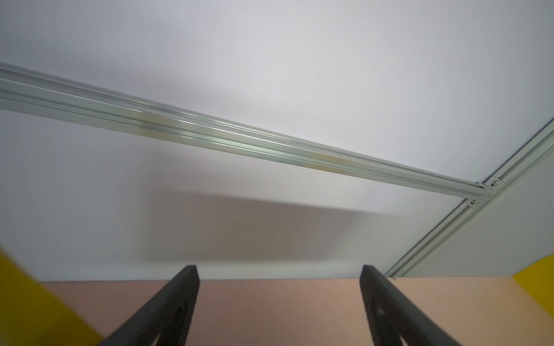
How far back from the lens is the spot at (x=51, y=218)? Approximately 29.2 cm.
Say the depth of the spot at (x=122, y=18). Approximately 18.4 cm.
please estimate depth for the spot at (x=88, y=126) Approximately 22.7 cm.
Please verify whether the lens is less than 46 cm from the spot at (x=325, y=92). Yes.
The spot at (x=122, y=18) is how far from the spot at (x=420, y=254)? Approximately 86.4 cm.
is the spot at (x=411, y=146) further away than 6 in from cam Yes.
